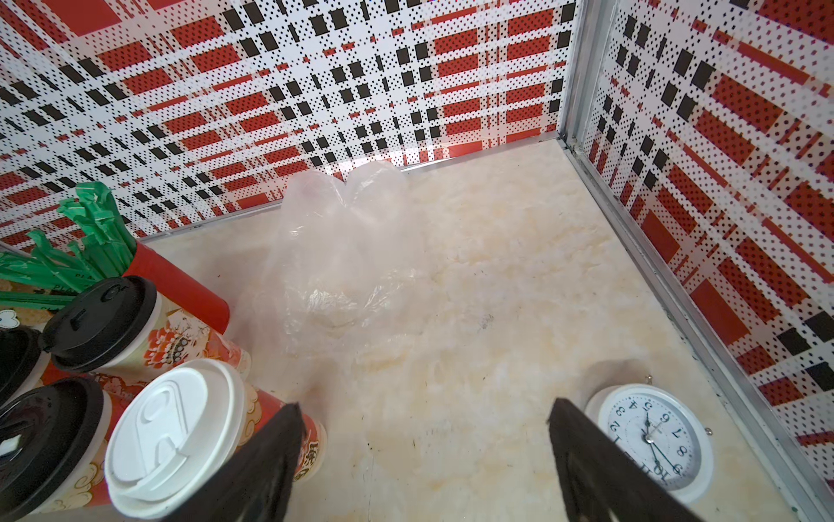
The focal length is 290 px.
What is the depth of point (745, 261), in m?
0.30
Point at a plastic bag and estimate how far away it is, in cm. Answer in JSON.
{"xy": [345, 263], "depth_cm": 47.8}
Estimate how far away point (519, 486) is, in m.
0.28
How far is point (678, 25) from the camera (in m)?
0.32
